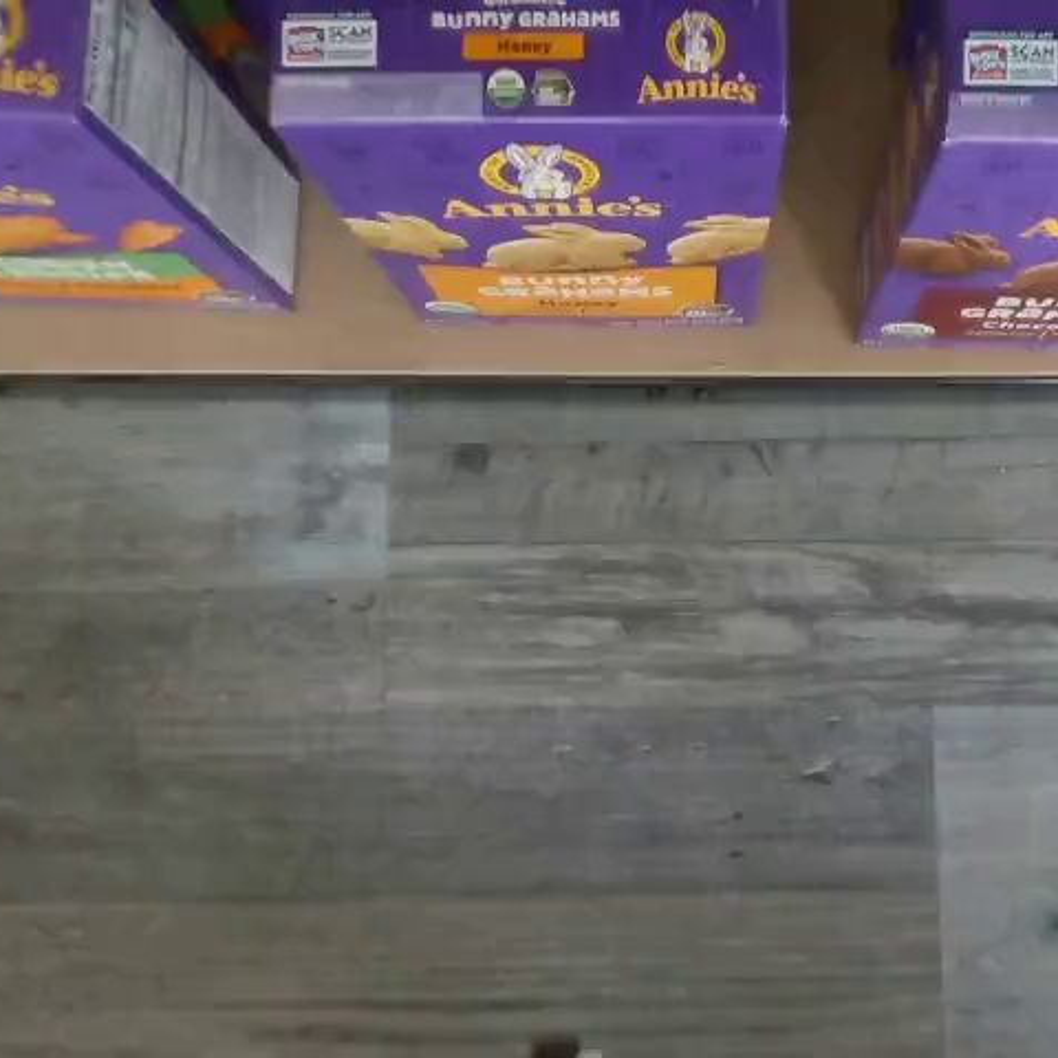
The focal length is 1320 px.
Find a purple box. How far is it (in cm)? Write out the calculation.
Pixel: (532, 159)
Edge pixels: (300, 162), (779, 162)
Size in pixels = 779 - 300 = 479 px
Physical size: about 13.5 cm
Distance = focal length * physical size / size in pixels = 1320 * 13.5 / 479 = 37.2 cm
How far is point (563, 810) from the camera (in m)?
0.596
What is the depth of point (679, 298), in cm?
50.5
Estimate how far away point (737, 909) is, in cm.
59.2
